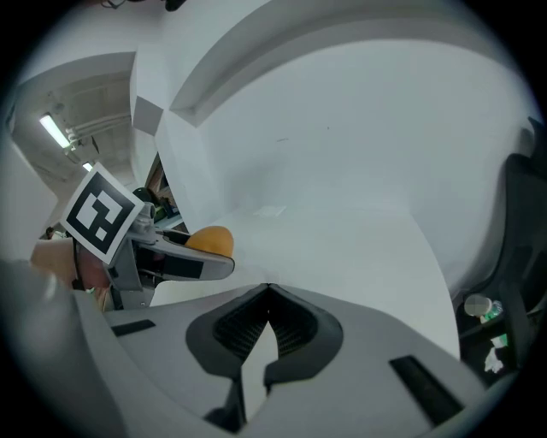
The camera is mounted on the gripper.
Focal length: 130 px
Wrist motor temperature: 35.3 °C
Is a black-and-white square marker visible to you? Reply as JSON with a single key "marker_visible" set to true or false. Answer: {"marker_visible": true}
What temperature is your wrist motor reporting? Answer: My wrist motor is reporting 35.3 °C.
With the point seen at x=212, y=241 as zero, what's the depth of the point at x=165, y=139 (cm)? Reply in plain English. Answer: The distance from the camera to the point at x=165, y=139 exceeds that to the point seen at x=212, y=241 by 43 centimetres.
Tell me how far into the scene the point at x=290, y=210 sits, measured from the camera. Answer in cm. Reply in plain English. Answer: The distance from the camera to the point at x=290, y=210 is 53 centimetres.
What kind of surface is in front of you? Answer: It is a plain white surface, like a tabletop.
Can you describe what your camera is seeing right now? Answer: A fisheye view shows a mostly bare white surface against white walls, with a gripper at the bottom and a device bearing a black-and-white square marker and a rounded orange-yellow object at its tip on the left.
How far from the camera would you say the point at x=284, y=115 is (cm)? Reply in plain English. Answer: Measured from the camera, the point at x=284, y=115 is 39 centimetres away.
